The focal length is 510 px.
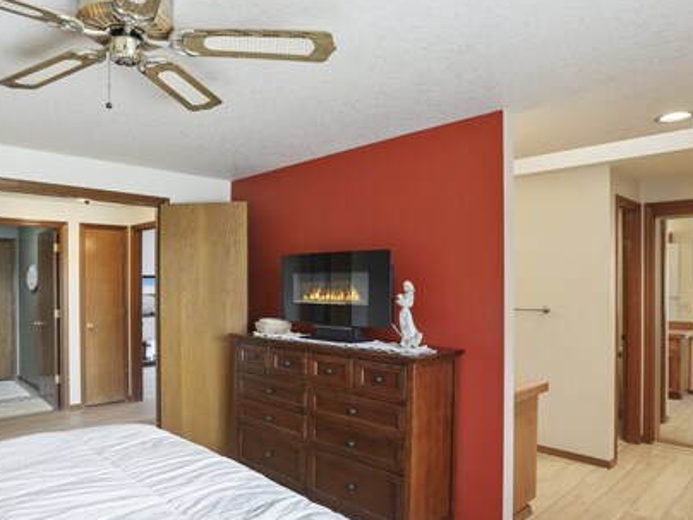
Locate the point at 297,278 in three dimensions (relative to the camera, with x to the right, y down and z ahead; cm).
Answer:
(-36, 14, 361)

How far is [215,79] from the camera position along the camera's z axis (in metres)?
2.26

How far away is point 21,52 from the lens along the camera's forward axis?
1.91 meters

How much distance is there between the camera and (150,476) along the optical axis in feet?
5.30

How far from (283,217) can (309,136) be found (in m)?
1.00

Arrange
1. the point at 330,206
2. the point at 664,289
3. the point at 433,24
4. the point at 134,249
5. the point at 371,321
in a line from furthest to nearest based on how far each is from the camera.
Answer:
1. the point at 134,249
2. the point at 664,289
3. the point at 330,206
4. the point at 371,321
5. the point at 433,24

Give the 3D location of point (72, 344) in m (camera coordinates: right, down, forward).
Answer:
(-2.99, 0.92, 5.20)

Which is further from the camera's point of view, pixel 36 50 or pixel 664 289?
pixel 664 289

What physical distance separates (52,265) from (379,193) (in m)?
4.11

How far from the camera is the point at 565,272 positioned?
4.22 m

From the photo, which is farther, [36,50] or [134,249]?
[134,249]

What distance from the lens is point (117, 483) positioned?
1.54 meters

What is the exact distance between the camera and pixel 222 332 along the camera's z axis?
12.8 feet

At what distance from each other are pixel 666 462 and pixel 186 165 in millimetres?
4373

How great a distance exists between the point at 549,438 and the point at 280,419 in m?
2.34

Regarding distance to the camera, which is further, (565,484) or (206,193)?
(206,193)

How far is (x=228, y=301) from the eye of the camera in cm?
392

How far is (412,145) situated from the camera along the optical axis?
3192mm

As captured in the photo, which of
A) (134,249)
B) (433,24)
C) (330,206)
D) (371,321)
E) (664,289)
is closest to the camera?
(433,24)

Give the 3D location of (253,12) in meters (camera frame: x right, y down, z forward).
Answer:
(-0.32, -0.82, 1.72)

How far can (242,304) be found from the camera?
3.97m

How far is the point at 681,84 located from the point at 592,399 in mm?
2387

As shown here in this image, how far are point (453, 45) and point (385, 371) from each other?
5.08ft
